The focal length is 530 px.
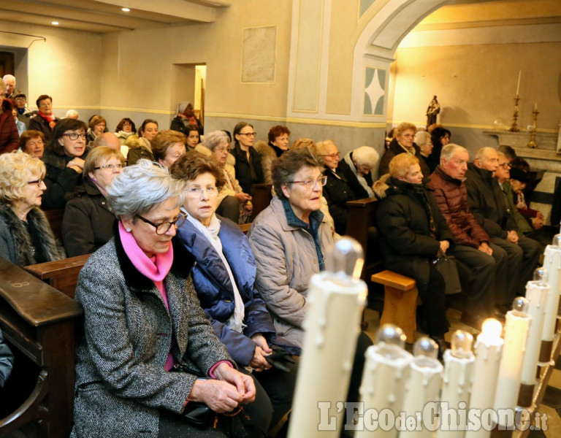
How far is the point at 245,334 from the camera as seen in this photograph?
7.62ft

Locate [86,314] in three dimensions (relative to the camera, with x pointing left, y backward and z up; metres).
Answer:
(0.59, -1.63, -0.29)

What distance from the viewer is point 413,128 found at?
6066mm

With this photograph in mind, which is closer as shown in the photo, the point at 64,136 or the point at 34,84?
the point at 64,136

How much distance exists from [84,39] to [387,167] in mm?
7700

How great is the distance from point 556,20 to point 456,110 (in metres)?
2.16

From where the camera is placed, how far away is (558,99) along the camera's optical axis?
8.93 metres

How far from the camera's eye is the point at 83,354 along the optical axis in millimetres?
1718

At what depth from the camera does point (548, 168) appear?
316 inches

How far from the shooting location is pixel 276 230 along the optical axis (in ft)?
8.46

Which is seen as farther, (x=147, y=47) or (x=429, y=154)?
(x=147, y=47)

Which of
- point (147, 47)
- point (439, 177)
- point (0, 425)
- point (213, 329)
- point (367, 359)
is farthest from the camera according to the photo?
point (147, 47)

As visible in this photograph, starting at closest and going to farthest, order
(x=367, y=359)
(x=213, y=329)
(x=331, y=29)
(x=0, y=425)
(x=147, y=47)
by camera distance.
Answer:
(x=367, y=359) → (x=0, y=425) → (x=213, y=329) → (x=331, y=29) → (x=147, y=47)

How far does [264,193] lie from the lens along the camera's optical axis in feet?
16.2

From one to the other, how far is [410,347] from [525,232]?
2.45m

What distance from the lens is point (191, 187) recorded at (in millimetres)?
2451

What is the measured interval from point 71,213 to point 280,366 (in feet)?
4.65

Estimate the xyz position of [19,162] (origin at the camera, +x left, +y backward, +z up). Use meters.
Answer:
(1.23, -2.51, 0.27)

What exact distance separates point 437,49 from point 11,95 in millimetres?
7508

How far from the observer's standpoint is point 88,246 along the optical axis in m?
2.80

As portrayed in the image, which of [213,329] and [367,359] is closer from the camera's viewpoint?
[367,359]

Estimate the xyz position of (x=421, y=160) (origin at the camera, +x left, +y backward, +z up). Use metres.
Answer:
(-1.62, -6.11, 0.67)

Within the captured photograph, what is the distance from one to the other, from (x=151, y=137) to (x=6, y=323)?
4921 millimetres
